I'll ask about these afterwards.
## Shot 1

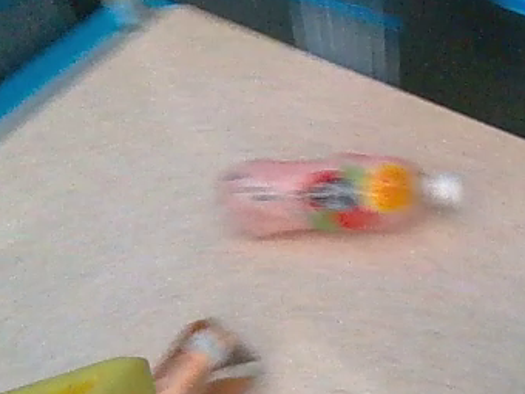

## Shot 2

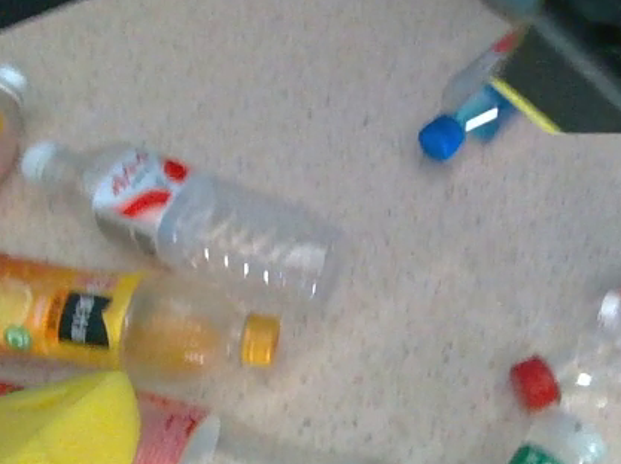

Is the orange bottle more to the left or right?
left
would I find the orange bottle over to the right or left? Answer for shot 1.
right
